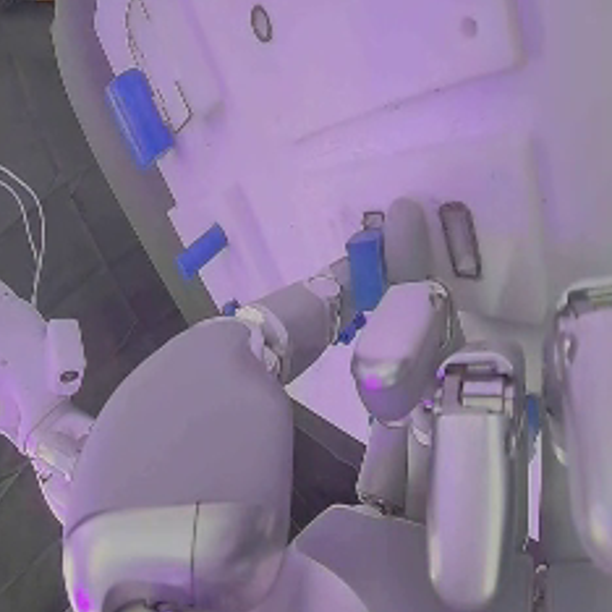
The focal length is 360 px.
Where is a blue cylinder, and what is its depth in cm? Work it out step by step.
Pixel: (137, 116)
Edges: (120, 76), (157, 157)
Apparent size = sqrt((157 - 120)^2 + (157 - 76)^2) = 89 px
Physical size: about 5.8 cm
Depth = focal length * physical size / apparent size = 360 * 5.8 / 89 = 23.5 cm
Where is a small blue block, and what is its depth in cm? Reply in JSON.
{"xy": [364, 247], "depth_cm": 11.9}
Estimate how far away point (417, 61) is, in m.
0.088
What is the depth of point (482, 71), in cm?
7.8
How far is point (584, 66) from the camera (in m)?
0.065
